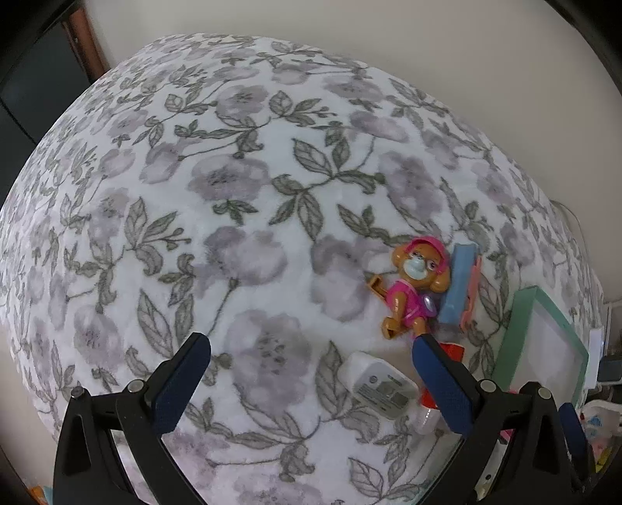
Okay, pixel (250,225) versus pixel (431,379): which one's closer to the camera?
pixel (431,379)
How far away does pixel (383,299) sit from the point where this was shot (centimetres)? Number only.
16.8
Report the depth value at pixel (384,385). In centimetres, please. Number only.
11.9
What's the depth of pixel (418,417) in this frame (centimetres)? Number only.
15.0
Tell me the distance between pixel (250,225) and pixel (418,417). In centimetres, please. Number only.
20.6
how about pixel (412,376), is it farther than 40 centimetres from the camera
(yes/no)
No
How far away from the viewer does pixel (339,288) sit (centimetres)? Number only.
17.2
